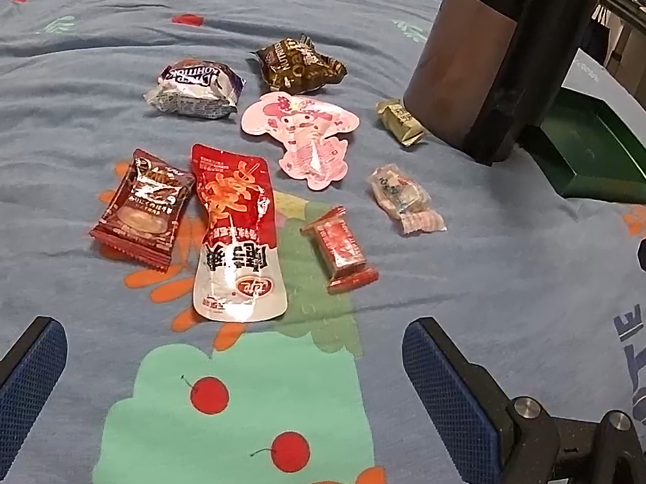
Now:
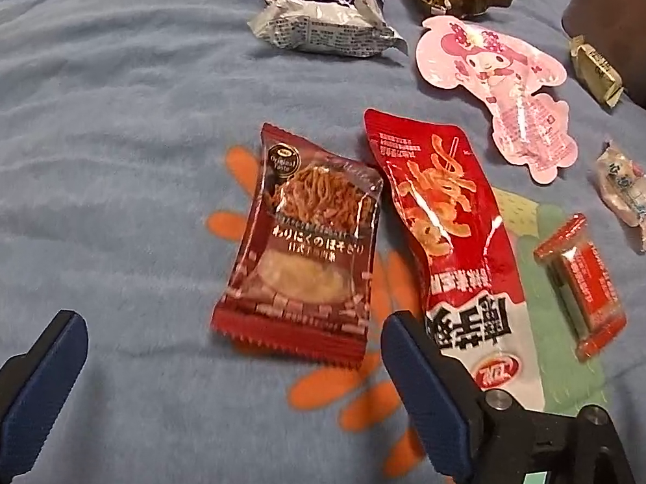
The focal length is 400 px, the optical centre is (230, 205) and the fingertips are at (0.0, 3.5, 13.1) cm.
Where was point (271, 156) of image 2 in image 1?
[135, 163]
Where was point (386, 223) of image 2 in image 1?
[195, 203]
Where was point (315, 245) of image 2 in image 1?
[149, 206]
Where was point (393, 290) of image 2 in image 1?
[194, 236]
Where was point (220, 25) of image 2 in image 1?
[133, 96]
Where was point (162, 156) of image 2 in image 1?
[83, 164]
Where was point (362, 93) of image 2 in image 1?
[202, 138]
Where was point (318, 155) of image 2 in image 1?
[162, 165]
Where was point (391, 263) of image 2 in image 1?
[195, 223]
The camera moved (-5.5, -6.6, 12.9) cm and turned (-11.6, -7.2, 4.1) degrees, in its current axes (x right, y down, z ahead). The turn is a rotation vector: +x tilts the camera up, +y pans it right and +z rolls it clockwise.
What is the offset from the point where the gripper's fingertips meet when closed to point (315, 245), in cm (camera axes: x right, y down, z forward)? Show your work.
Same point in image 1: (149, 206)
Lens distortion: small
Without the rotation = (149, 206) rotated by (11.6, 7.2, -4.1) degrees = (197, 129)
Disparity in x = 197 - 315 = -118 px
Pixels from centre = 197 - 230 = -33 px
Depth = (focal length · move right - pixels from centre · move ahead) / disparity = (400 · (-5.5) - (-33) · 12.9) / (-118) = (-2200 - (-425.7)) / (-118) = -1774.3 / (-118) = 15.0 cm
Right of the camera = (x - centre x) · depth / focal length = (315 - 230) · 15.0 / 400 = 3.2 cm
Down from the camera = (y - centre y) · depth / focal length = (245 - 205) · 15.0 / 400 = 1.5 cm
Offset = (right, down, depth) - fingertips = (3.2, 1.5, 15.0) - (0.0, 3.5, 13.1) = (3.2, -2.0, 1.9) cm
Between the fingers? no
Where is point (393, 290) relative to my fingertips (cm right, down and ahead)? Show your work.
Same point in image 1: (194, 236)
Lens distortion: too large to triangulate
Depth by eye ≈ 14.2 cm
Right of the camera ≈ 6.3 cm
Down from the camera ≈ 3.2 cm
Offset = (right, down, depth) - fingertips = (6.3, 3.2, 14.2) - (0.0, 3.5, 13.1) = (6.3, -0.3, 1.1) cm
Between the fingers? no
